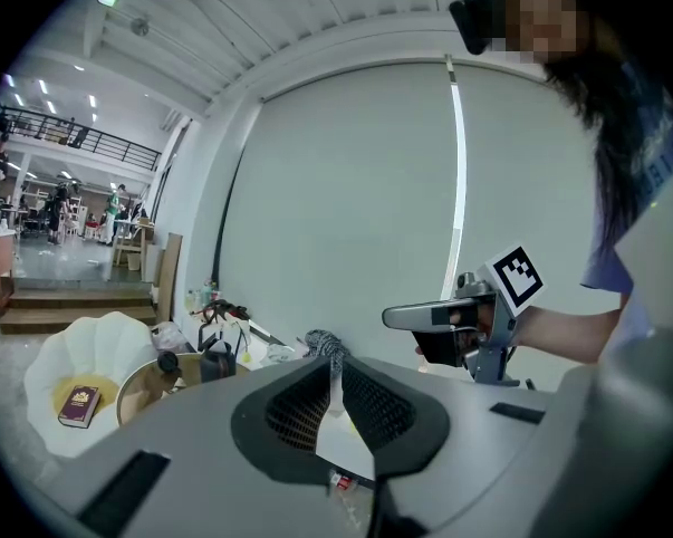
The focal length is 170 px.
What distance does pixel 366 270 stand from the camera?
73.6cm

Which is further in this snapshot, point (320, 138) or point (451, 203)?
point (320, 138)

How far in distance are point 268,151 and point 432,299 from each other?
1479 mm

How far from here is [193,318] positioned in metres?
1.065

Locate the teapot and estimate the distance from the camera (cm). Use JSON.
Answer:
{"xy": [217, 363], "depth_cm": 44.4}

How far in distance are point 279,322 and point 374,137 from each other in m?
1.162

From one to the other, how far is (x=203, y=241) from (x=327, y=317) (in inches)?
49.85

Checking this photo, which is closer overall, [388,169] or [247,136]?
[388,169]

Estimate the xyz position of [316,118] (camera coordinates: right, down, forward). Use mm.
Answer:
(-136, -1021, 925)

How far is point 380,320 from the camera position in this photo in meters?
0.695

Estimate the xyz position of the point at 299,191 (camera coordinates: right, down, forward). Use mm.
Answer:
(-217, -459, 937)

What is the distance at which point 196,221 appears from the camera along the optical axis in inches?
44.95

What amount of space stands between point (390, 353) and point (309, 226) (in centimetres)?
73.9

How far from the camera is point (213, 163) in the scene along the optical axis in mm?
1129

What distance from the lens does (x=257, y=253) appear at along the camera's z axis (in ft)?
3.564

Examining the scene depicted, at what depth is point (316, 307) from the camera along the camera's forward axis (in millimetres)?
847

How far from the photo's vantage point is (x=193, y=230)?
113.3cm

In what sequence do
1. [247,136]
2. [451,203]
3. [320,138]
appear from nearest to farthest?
[451,203] → [320,138] → [247,136]
